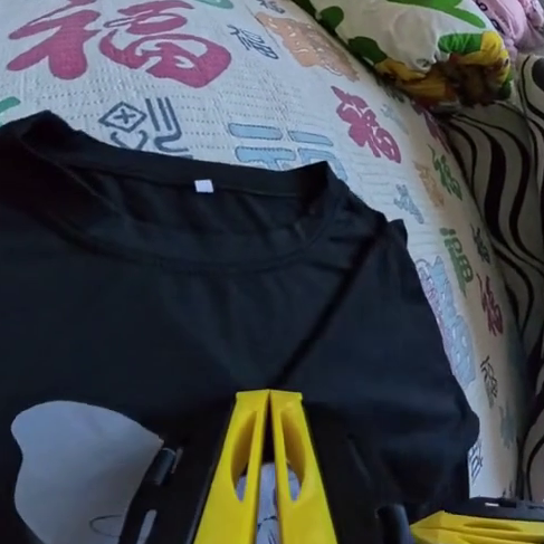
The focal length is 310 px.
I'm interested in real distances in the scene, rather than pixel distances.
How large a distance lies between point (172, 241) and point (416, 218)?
0.281 metres

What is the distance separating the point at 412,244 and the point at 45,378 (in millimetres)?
322

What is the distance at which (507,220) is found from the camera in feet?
1.680

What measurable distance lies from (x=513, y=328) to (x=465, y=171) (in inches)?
12.42

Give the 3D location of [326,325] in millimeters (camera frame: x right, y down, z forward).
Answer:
(34, 32, 192)

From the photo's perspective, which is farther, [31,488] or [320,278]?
[320,278]

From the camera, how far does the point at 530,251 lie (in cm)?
48.1

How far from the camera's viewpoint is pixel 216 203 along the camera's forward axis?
0.186 meters

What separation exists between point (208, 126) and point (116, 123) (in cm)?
6.2

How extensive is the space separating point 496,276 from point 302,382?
20.58 inches

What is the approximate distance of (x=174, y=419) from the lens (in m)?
0.125

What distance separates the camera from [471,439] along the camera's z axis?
22.3 cm

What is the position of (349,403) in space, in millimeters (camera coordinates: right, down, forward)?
(46, 75, 169)

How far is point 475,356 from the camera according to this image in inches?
13.07

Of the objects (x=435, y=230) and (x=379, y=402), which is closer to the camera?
(x=379, y=402)

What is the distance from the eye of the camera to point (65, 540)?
79 mm

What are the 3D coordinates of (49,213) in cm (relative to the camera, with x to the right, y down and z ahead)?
(-10.0, -3.5, 12.8)

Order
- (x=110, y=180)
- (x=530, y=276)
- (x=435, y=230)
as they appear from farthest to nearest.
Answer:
1. (x=530, y=276)
2. (x=435, y=230)
3. (x=110, y=180)

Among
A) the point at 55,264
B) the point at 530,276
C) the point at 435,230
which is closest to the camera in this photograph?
the point at 55,264

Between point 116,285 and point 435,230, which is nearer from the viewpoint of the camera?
point 116,285

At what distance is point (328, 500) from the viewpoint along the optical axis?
62mm

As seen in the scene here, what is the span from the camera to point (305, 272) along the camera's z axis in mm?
204

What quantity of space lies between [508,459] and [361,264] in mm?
392
